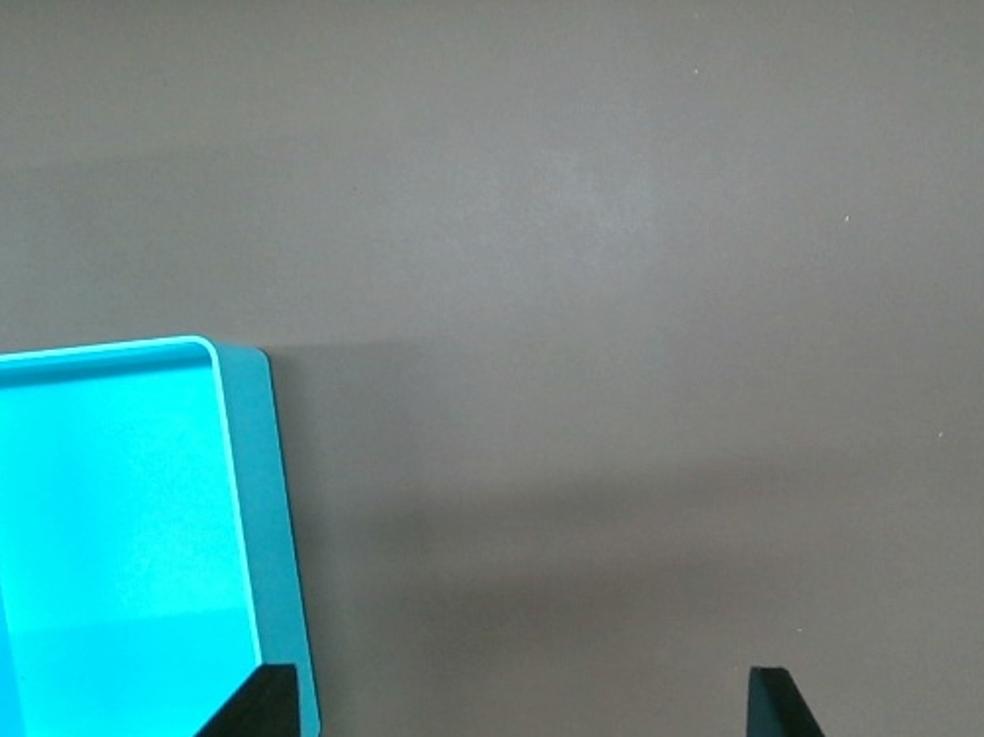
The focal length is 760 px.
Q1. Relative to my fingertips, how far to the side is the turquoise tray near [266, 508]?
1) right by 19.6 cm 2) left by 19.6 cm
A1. 2

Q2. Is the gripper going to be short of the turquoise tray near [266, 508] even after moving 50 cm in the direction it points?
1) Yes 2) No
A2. 2

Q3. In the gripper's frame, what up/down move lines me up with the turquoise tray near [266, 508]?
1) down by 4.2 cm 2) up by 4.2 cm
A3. 1

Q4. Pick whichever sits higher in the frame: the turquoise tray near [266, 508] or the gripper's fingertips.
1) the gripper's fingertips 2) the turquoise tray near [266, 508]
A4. 2

